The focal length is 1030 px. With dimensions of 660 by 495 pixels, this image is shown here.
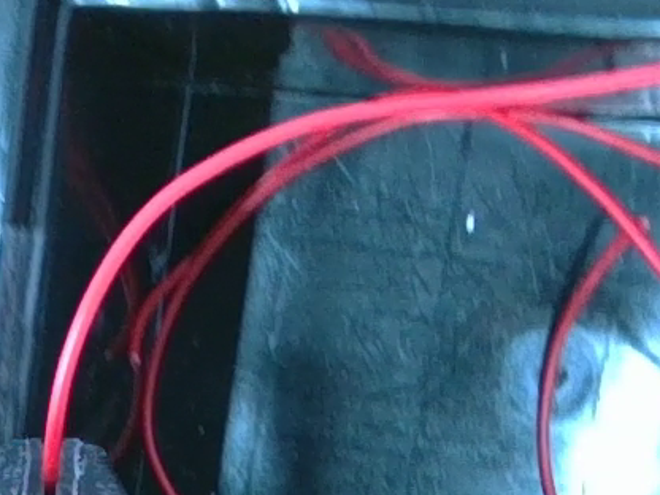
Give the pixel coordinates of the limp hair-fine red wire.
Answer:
(59, 394)

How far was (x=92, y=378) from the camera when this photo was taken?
7.07 inches

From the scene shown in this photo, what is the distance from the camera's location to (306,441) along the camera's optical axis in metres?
0.216

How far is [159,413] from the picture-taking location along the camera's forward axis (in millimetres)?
217

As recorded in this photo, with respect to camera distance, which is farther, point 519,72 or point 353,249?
point 353,249

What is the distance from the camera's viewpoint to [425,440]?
0.703 ft

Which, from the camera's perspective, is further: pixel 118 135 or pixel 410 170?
pixel 410 170

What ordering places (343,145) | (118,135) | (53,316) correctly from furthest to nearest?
1. (343,145)
2. (118,135)
3. (53,316)

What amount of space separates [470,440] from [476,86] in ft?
0.243

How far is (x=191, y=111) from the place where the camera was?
0.215 m

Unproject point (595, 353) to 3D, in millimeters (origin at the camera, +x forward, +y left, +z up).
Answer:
(212, -48, -21)

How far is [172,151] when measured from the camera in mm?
211

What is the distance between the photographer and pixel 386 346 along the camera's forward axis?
21.5 centimetres

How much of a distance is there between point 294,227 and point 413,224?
0.075 ft

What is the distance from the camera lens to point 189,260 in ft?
0.709

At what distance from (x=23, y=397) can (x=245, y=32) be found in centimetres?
6.3

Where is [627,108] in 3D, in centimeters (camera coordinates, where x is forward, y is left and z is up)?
(21.0, -5.2, 2.4)
